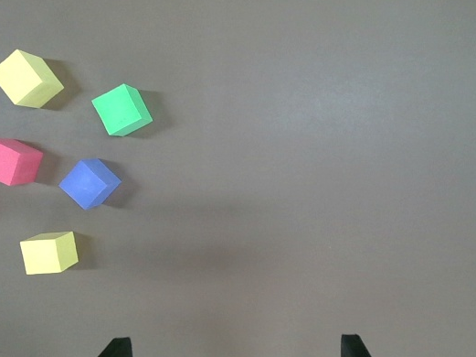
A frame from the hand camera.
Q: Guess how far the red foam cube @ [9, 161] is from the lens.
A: 57.8 cm
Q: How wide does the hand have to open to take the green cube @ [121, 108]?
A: 7.3 cm
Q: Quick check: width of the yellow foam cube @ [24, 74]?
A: 8.2 cm
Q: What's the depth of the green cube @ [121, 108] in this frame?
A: 56.0 cm
